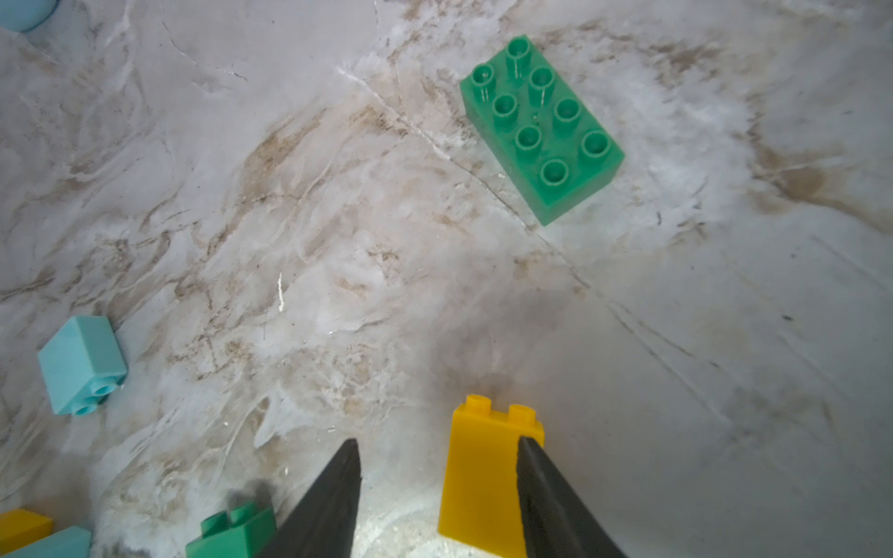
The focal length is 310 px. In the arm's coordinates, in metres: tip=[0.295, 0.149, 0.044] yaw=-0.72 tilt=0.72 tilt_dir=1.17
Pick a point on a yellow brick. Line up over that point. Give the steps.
Yellow brick: pixel (483, 473)
Going straight down, the gripper lands at: (454, 441)
Error right in the image ≈ 0.010 m
Error up in the image ≈ -0.010 m
Image right, in the arm's axes = (cos(yaw), sin(yaw)) = (cos(-0.72), sin(-0.72)) = (0.752, -0.659)
Image up, in the arm's axes = (-sin(yaw), cos(yaw)) = (0.659, 0.752)
Move = error right * image right + error up * image up = 0.010 * (0.752, -0.659) + (-0.010) * (0.659, 0.752) = (0.001, -0.014) m
Goal = tip + move = (0.295, 0.149) + (0.001, -0.014) = (0.296, 0.135) m
Distance to move = sqrt(0.001^2 + (-0.014)^2) = 0.014 m
Already lined up (within 0.02 m)? 0.014 < 0.02, so yes
